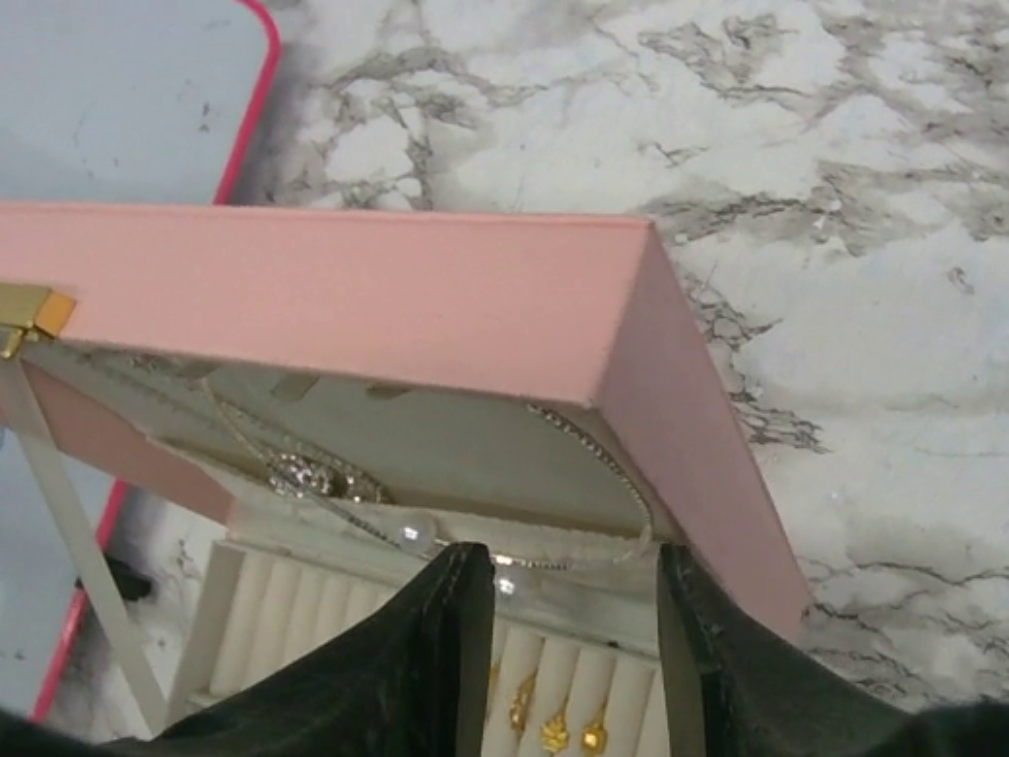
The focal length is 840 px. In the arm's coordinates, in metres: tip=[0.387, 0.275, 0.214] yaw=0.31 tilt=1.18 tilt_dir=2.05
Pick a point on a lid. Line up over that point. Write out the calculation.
Lid: pixel (451, 352)
Going straight down, the gripper lands at: (783, 629)
Gap right in the picture ~ 0.006 m, ignoring height (the point only appears left of the landing spot because of the viewpoint)
Gap up in the picture ~ 0.020 m
Picture right, in the arm's axes = (cos(yaw), sin(yaw)) = (cos(0.31), sin(0.31)) = (0.952, 0.305)
Picture up, in the arm's axes = (-sin(yaw), cos(yaw)) = (-0.305, 0.952)
Move = gap right * picture right + gap up * picture up = 0.006 * (0.952, 0.305) + 0.020 * (-0.305, 0.952) = (0.000, 0.021) m
Target = tip + move = (0.387, 0.275) + (0.000, 0.021) = (0.387, 0.296) m
Distance to move = sqrt(0.000**2 + 0.021**2) = 0.021 m
Lined up before moving (within 0.02 m)? 0.021 >= 0.02, so no
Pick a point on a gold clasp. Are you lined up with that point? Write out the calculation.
Gold clasp: pixel (30, 309)
Going straight down, the gripper lands at: (783, 629)
Gap right in the picture ~ -0.075 m
Gap up in the picture ~ 0.040 m
Picture right, in the arm's axes = (cos(yaw), sin(yaw)) = (cos(0.31), sin(0.31)) = (0.952, 0.305)
Picture up, in the arm's axes = (-sin(yaw), cos(yaw)) = (-0.305, 0.952)
Move = gap right * picture right + gap up * picture up = -0.075 * (0.952, 0.305) + 0.040 * (-0.305, 0.952) = (-0.084, 0.015) m
Target = tip + move = (0.387, 0.275) + (-0.084, 0.015) = (0.303, 0.290) m
Distance to move = sqrt((-0.084)**2 + 0.015**2) = 0.085 m
Lined up (within 0.02 m)? 0.085 >= 0.02, so no
